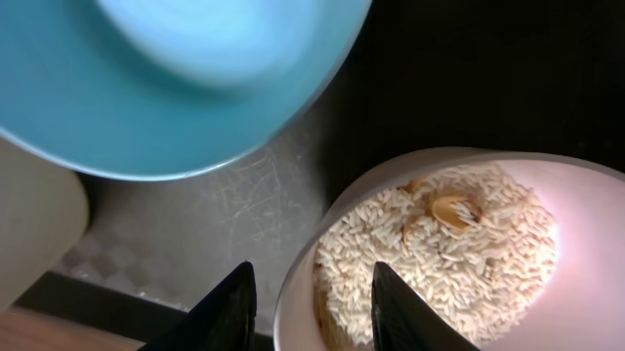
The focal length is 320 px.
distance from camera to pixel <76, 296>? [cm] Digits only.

15.9

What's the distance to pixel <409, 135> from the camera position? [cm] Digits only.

11.9

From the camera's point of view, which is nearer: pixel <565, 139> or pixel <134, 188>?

pixel <565, 139>

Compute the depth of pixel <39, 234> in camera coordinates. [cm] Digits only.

11.5

